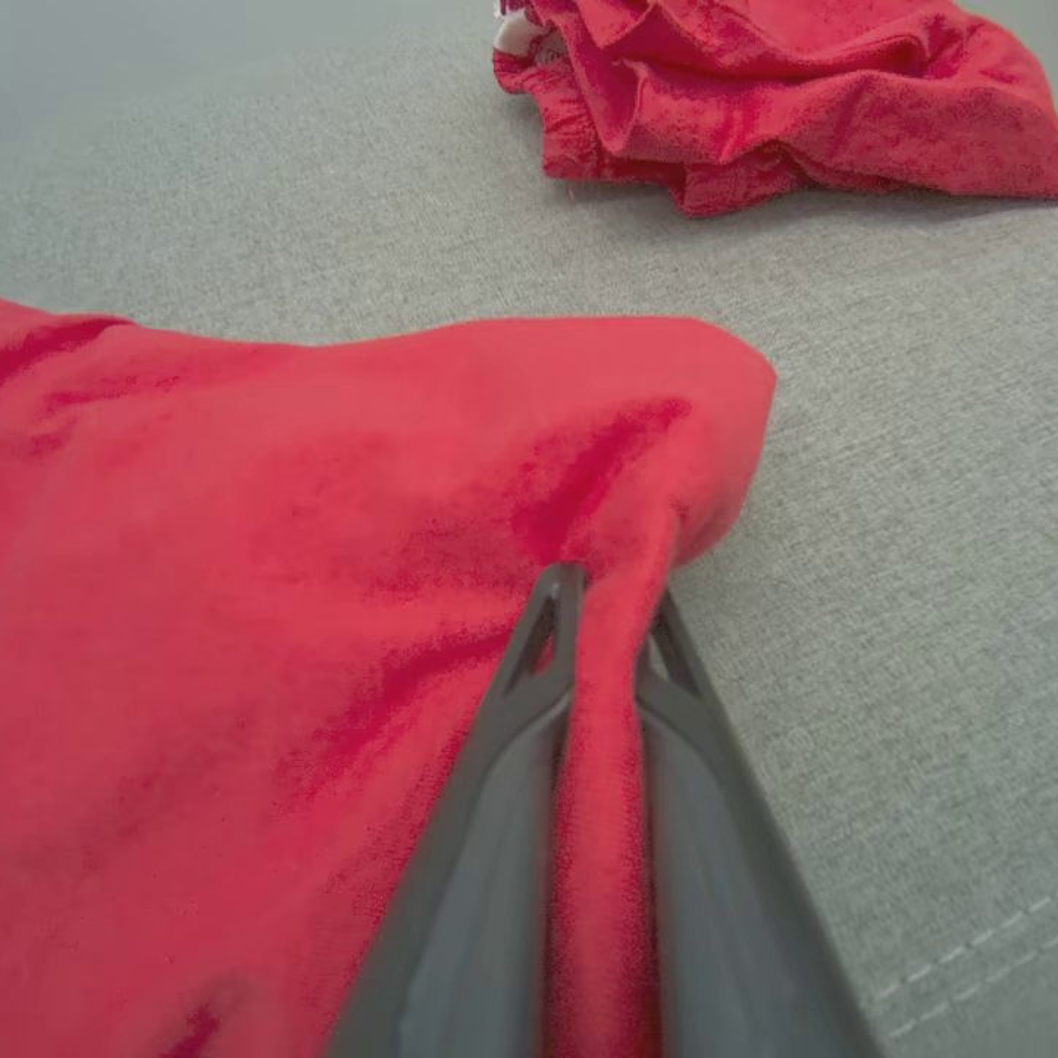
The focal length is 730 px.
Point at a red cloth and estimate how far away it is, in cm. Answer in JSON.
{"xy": [733, 100], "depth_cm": 19.2}
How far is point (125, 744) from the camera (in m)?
0.105
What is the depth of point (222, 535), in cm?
11.5
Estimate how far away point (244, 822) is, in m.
0.102
